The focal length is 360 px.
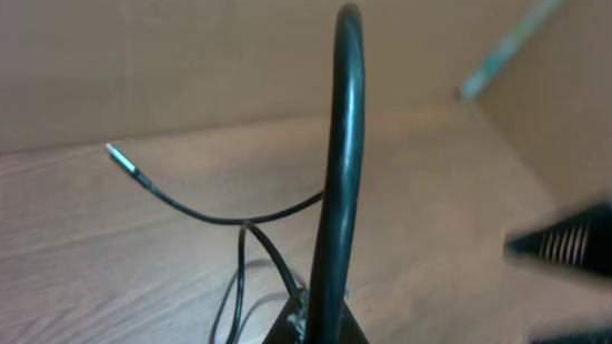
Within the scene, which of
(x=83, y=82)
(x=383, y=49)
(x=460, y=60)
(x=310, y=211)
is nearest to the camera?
(x=83, y=82)

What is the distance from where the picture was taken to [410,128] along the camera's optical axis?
0.862 meters

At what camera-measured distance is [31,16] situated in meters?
0.416

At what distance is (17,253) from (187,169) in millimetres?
249

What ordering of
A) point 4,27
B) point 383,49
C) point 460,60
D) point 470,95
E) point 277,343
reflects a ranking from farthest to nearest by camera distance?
point 470,95
point 460,60
point 383,49
point 4,27
point 277,343

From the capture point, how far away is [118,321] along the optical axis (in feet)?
1.513

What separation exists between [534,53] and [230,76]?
0.738 m

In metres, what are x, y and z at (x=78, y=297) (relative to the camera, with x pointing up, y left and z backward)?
(-0.160, 0.288, -0.464)

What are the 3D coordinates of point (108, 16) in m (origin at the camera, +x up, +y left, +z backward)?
(0.189, 0.239, -0.449)

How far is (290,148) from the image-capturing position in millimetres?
712

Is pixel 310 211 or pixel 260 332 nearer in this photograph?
pixel 260 332

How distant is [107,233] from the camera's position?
52.0 cm

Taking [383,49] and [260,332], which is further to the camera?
[383,49]

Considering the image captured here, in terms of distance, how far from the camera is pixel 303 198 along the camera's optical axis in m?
0.654

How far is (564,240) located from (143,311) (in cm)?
47.8

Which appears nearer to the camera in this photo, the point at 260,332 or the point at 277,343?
the point at 277,343

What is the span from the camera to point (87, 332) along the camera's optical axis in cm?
44.5

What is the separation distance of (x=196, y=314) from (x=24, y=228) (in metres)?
0.256

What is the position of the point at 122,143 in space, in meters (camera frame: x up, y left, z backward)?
(0.047, 0.303, -0.611)

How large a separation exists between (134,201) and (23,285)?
0.548 ft

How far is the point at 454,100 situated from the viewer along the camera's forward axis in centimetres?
99.3

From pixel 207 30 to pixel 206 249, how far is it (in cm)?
31.7

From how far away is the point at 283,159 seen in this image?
693 mm
